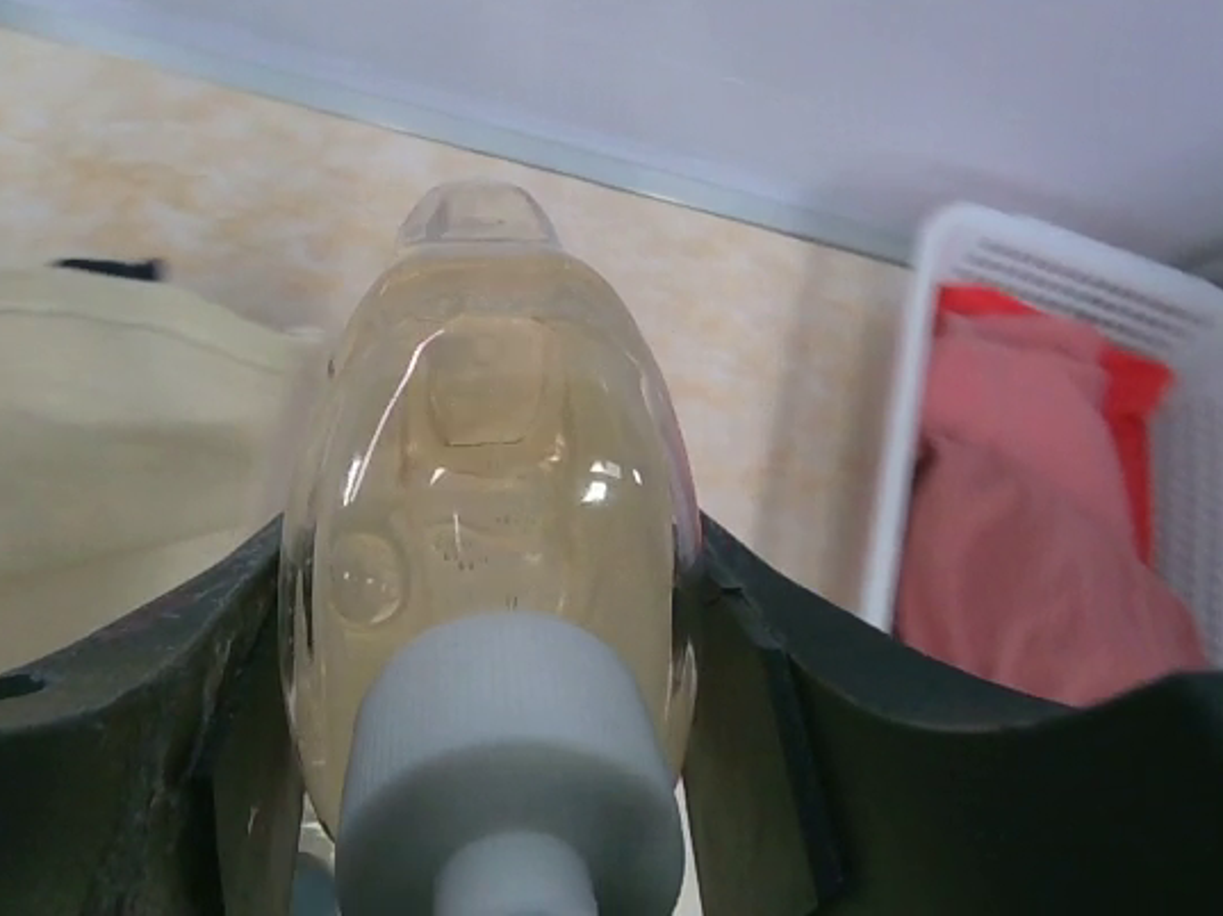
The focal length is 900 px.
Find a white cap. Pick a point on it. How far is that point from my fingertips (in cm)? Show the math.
Where the fingertips would meet: at (503, 498), depth ≈ 14.9 cm
White cap: at (509, 784), depth ≈ 7.7 cm
Forward = object depth - fingertip depth = 7.7 - 14.9 = -7.2 cm
Right of the fingertips ≈ 0.2 cm
Down from the fingertips ≈ 1.5 cm
Total distance = √(forward² + right² + down²) = √((-7.2)² + 0.2² + 1.5²) = 7.4 cm
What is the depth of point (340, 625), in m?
0.110
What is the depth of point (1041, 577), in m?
0.479
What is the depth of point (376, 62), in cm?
59.5
